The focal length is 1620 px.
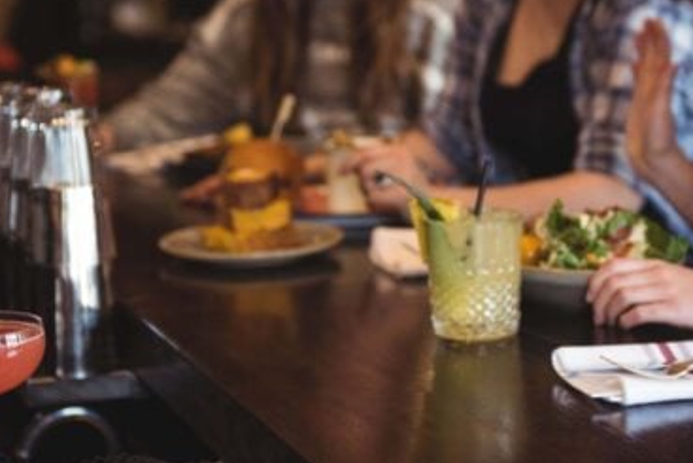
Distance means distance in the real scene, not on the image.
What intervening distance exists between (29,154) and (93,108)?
146mm

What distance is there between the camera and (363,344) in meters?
2.10

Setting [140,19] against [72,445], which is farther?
[140,19]

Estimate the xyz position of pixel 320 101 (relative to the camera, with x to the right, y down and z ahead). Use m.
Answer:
(-0.07, -0.35, 4.39)

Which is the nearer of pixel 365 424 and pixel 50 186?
pixel 365 424

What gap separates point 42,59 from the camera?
38.5ft

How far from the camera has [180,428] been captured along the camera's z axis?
2.46 meters

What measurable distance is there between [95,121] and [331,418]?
80 cm

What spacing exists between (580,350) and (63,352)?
0.76 meters

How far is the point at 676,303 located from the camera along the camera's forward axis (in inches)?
82.3

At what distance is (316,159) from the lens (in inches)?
130

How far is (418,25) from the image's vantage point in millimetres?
4370

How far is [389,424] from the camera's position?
5.69 ft

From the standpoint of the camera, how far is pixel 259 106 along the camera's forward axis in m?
4.42

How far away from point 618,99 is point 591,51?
15 cm

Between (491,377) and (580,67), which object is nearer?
(491,377)

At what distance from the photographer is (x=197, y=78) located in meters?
4.59

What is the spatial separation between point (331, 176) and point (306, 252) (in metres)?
0.45

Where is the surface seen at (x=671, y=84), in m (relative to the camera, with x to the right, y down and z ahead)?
(0.52, -0.24, 2.59)

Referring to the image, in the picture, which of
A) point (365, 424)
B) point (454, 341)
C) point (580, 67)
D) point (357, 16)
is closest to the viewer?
point (365, 424)

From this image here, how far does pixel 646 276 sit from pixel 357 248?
80cm

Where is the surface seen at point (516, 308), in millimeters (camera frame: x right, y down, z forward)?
(220, 100, 2105)

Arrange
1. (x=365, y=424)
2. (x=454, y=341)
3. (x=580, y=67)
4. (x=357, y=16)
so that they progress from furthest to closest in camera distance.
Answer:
(x=357, y=16)
(x=580, y=67)
(x=454, y=341)
(x=365, y=424)
